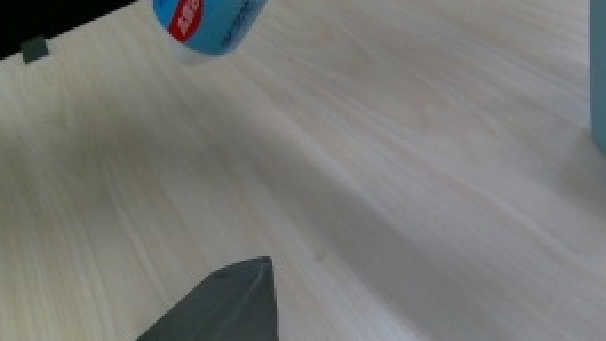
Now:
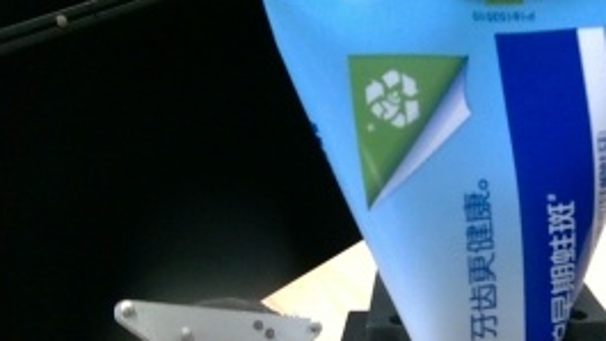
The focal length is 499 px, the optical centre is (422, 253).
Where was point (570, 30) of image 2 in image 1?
moved
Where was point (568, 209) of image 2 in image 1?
moved
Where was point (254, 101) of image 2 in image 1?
out of view
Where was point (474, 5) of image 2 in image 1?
moved
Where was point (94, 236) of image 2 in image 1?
out of view
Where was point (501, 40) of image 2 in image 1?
moved
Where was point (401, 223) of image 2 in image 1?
moved
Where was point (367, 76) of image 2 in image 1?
moved
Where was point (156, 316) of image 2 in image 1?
moved
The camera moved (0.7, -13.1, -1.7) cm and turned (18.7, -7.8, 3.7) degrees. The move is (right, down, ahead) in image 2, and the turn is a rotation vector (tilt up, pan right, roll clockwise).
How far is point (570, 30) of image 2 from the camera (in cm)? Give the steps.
Match in image 1: it moved, so can't triangulate
Depth ≈ 5.2 cm
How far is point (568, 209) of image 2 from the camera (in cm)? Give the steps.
Match in image 1: it moved, so can't triangulate
Depth ≈ 6.0 cm
